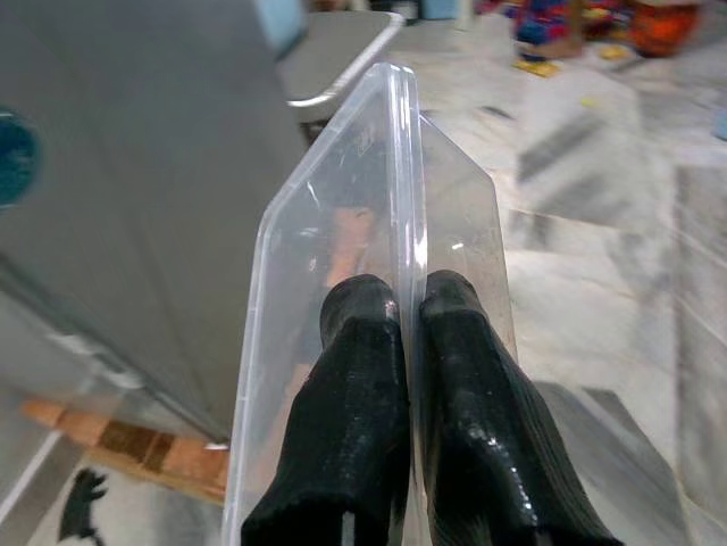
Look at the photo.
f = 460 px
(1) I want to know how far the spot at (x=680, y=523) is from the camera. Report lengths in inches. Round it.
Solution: About 28 in from the camera.
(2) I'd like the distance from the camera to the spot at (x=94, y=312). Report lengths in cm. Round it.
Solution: The depth is 40 cm.
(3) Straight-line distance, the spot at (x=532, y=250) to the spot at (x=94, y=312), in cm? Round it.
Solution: They're about 92 cm apart.
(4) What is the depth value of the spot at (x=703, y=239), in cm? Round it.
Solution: 101 cm or so.
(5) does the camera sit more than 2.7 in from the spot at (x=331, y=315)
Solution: yes
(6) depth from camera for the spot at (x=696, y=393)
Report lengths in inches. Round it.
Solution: Looks like 33 in.
